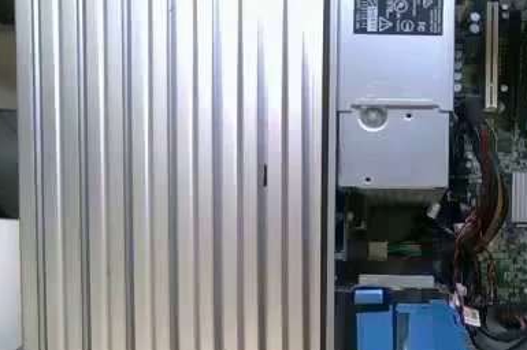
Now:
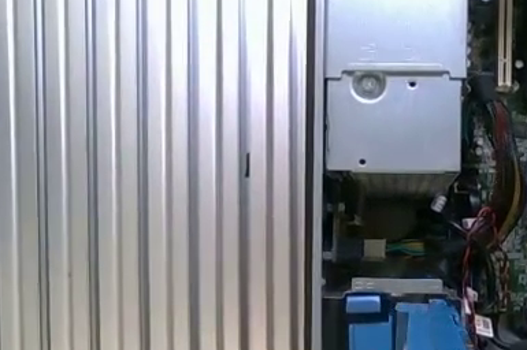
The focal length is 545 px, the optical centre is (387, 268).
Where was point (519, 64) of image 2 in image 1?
[504, 88]
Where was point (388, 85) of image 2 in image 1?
[388, 116]
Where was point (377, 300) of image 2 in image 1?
[380, 293]
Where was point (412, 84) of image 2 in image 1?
[409, 115]
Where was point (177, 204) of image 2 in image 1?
[203, 210]
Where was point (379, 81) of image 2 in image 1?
[382, 113]
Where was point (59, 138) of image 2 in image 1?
[99, 152]
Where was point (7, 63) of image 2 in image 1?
[53, 86]
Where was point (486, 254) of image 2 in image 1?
[473, 255]
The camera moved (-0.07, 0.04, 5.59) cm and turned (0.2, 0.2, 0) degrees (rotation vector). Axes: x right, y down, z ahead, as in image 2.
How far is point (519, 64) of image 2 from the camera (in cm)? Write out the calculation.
In image 1: (504, 88)
Lens distortion: small
With the camera's turn undone = (504, 88) rotated by (-0.2, -0.2, 0) degrees = (502, 90)
Parallax in y = 90 - 64 = 26 px
Pixels from centre = 90 - 268 = -178 px
Depth = (focal length * move down - pixels from centre * move ahead) / parallax = (545 * 0.04 - (-178) * 5.59) / 26 = (21.8 - (-995.02)) / 26 = 1016.82 / 26 = 39.1 cm
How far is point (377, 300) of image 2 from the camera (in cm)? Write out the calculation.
In image 1: (380, 293)
Lens distortion: small
With the camera's turn undone = (380, 293) rotated by (-0.2, -0.2, 0) degrees = (378, 295)
Parallax in y = 295 - 300 = -5 px, too small to triangulate
Estimated depth: about 26.0 cm
